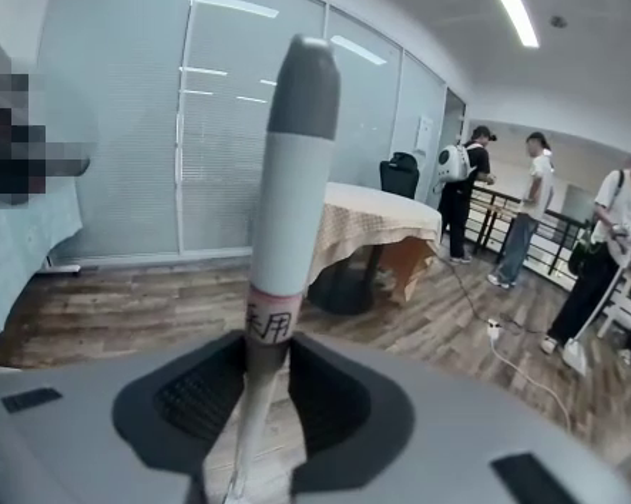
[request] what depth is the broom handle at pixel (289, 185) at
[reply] 64 millimeters
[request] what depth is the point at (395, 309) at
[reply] 1584 millimeters
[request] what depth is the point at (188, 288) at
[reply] 1287 millimeters
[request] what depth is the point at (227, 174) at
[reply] 1455 millimeters
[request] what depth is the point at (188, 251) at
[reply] 1557 millimeters
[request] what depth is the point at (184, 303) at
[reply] 1152 millimeters
